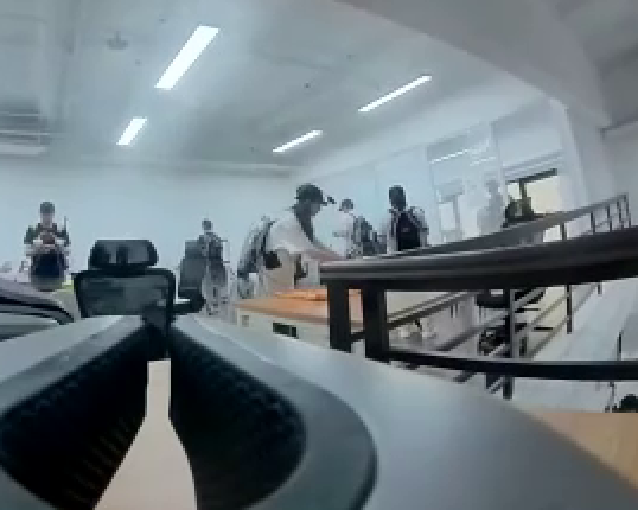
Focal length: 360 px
| distance from camera to the spot at x=148, y=167 | 5.6 m |
| estimated 3D distance, the spot at x=375, y=340 to the spot at x=148, y=167 | 5.6 m |
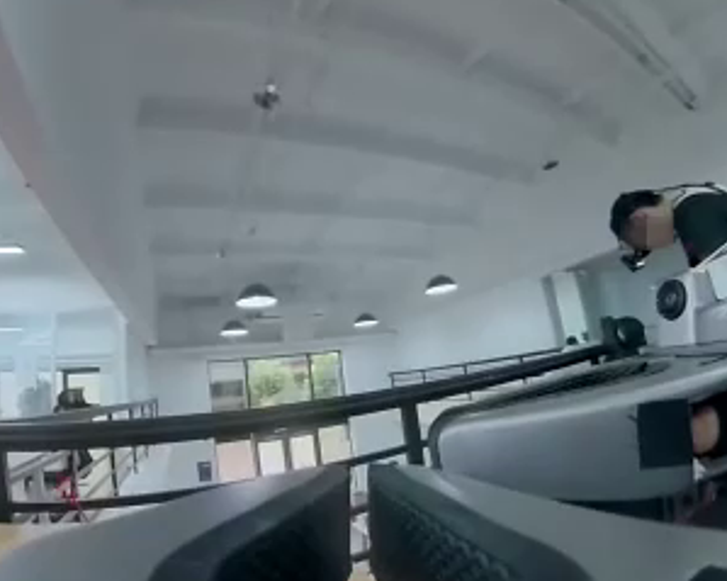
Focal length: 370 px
| distance from camera to the spot at x=453, y=32 | 2.6 m |
| estimated 3D distance, the spot at x=565, y=164 to the spot at x=239, y=13 | 4.6 m |
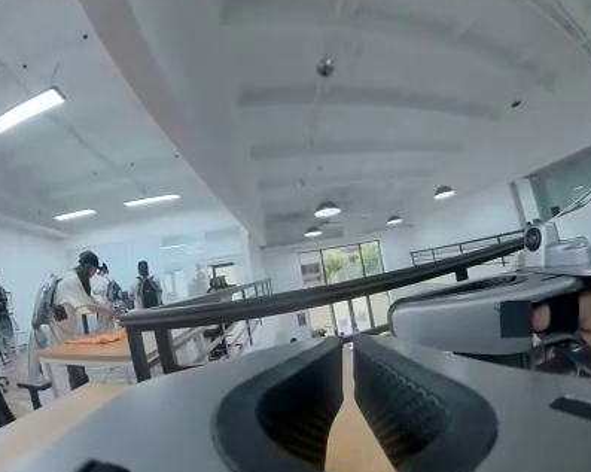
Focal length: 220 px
| distance from camera to the spot at x=401, y=20 | 1.7 m |
| estimated 3D distance, the spot at x=313, y=139 to the spot at x=401, y=20 | 2.7 m |
